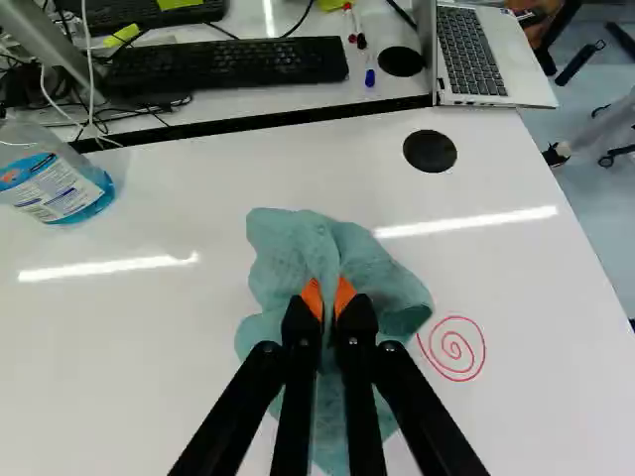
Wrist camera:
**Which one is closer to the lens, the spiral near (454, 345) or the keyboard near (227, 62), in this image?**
spiral

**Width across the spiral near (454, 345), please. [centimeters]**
7.9

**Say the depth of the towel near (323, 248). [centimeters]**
16.8

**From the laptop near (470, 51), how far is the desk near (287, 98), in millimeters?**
371

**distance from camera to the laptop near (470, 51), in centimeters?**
45.4

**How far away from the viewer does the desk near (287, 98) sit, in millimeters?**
433

